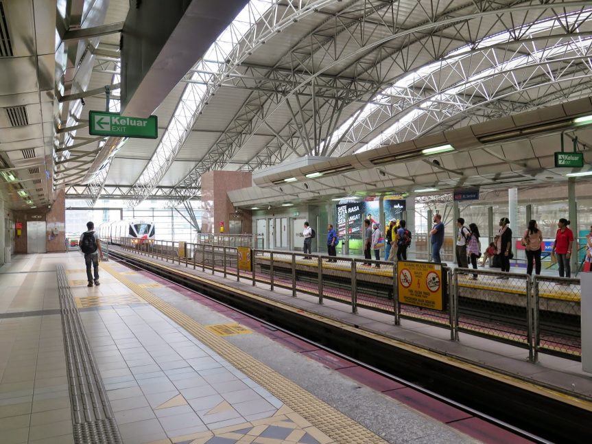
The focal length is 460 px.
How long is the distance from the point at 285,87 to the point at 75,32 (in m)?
22.2

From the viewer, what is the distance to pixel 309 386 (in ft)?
15.5

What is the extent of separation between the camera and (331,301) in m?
9.30

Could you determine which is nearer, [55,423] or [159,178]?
[55,423]

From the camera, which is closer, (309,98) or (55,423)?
(55,423)

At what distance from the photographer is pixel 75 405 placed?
4.13m

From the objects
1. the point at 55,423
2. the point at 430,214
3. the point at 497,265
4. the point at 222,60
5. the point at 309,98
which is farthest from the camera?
the point at 309,98

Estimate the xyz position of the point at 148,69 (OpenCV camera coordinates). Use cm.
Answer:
(-132, -136, 409)

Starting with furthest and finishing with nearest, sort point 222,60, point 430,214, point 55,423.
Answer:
1. point 222,60
2. point 430,214
3. point 55,423

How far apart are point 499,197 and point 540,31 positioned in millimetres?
11226

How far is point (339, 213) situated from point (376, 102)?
1039 cm

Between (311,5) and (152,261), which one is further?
(152,261)

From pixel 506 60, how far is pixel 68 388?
26187 millimetres

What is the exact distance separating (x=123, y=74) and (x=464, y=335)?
5.55 meters

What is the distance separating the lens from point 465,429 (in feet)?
12.6

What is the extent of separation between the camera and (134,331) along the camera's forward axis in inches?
282

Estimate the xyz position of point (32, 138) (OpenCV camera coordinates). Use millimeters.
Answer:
(-4663, -1469, 8117)

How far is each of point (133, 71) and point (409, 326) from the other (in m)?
5.08

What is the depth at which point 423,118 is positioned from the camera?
118 ft

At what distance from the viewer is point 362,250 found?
64.5 feet

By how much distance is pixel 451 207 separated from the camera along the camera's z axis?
17.9 m

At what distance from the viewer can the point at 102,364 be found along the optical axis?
541 centimetres

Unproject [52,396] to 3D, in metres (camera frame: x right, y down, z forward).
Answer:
(-2.31, 1.66, 4.35)
